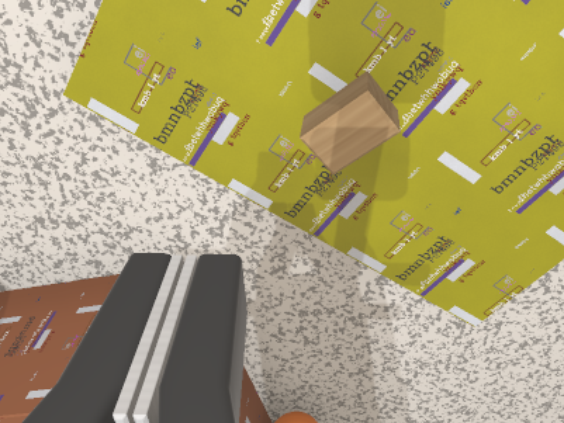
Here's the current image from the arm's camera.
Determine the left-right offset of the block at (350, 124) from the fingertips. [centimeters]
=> right by 3.4
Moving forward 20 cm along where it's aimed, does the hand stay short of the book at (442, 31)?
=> No
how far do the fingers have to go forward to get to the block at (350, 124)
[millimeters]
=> 116
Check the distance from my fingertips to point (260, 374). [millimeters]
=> 290
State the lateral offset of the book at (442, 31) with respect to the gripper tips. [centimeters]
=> right by 7.0
